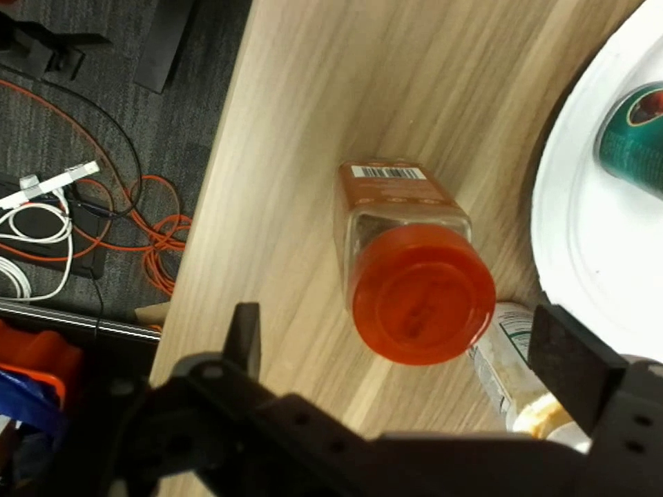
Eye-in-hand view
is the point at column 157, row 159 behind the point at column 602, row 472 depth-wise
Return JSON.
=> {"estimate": true}
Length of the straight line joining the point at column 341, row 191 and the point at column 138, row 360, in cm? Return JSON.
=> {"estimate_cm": 141.3}
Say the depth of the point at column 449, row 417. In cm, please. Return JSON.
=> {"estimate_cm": 31.2}
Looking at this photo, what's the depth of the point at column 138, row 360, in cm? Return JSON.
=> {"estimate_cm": 145.6}
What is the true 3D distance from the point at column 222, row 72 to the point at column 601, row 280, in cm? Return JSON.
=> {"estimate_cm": 114.6}
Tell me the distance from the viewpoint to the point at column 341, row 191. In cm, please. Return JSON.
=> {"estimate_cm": 21.3}
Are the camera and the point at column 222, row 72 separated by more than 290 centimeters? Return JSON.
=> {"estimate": false}
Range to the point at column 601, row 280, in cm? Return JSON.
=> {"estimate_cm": 27.2}
